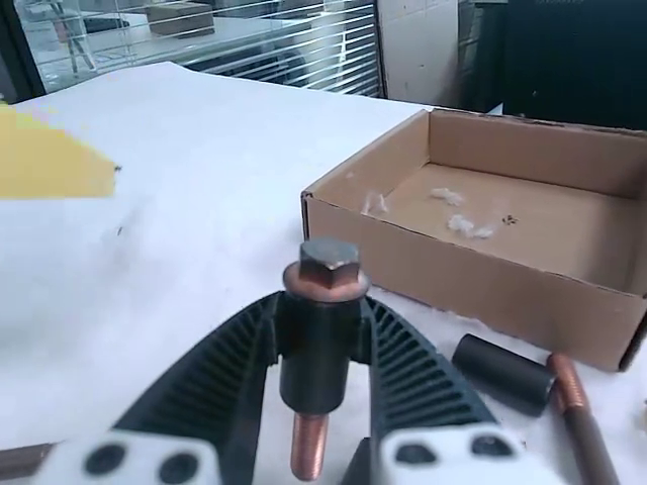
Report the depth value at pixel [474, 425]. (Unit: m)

The camera is 0.081 m from pixel [474, 425].

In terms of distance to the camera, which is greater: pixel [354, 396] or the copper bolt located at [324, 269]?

Farther: pixel [354, 396]

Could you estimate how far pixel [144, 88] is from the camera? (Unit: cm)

Maybe 58.5 cm.

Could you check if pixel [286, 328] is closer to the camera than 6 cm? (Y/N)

N

